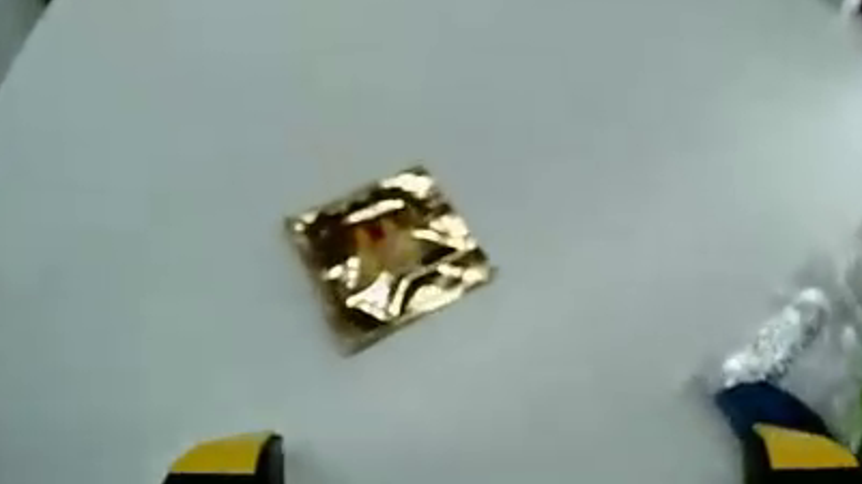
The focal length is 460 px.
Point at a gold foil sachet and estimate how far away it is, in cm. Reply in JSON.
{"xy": [388, 254], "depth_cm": 16.5}
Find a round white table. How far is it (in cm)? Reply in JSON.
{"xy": [478, 37], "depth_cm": 26.1}
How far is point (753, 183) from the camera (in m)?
0.222
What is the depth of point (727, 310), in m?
0.171
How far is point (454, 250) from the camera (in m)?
0.171
